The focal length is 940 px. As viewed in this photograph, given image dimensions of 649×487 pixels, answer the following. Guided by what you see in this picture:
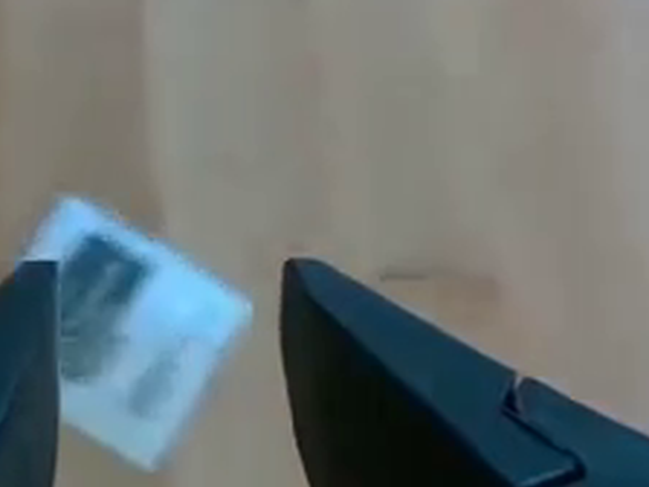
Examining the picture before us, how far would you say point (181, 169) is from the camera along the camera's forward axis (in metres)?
0.255

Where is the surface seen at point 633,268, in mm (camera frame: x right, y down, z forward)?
(78, 5, 272)

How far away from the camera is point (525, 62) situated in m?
0.278

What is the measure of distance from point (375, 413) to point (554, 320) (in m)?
0.188

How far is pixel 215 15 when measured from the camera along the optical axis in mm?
264

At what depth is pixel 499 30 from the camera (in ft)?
0.913

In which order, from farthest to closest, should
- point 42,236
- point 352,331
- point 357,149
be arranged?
point 357,149
point 42,236
point 352,331

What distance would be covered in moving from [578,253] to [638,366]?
0.103 feet

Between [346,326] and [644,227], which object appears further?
[644,227]

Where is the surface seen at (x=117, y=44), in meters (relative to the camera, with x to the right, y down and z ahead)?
(-0.058, -0.055, 0.257)

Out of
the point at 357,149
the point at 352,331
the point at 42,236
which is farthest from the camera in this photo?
the point at 357,149

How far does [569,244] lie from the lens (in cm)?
27.1

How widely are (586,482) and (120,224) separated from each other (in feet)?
0.639

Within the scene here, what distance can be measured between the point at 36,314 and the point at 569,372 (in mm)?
199

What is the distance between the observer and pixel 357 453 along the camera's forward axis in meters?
0.090

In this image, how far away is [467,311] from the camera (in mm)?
262

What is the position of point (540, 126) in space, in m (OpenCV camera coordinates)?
(0.057, -0.033, 0.275)

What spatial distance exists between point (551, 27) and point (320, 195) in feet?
0.271

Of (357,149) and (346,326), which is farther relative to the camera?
(357,149)

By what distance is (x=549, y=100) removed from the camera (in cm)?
27.7

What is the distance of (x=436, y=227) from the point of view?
0.869 ft

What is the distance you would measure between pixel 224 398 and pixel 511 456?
0.598 feet
